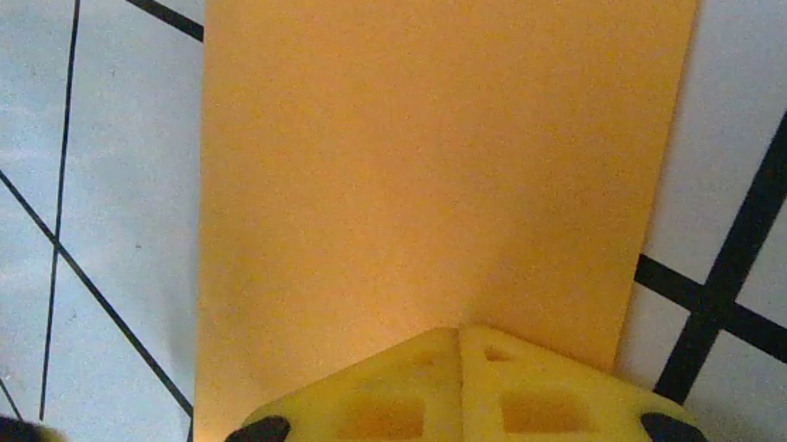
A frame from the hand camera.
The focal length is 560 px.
**With depth held fixed, what translation aligns the gripper with the paper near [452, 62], in inches? A rough figure will do.**
0 inches left, 2 inches up.

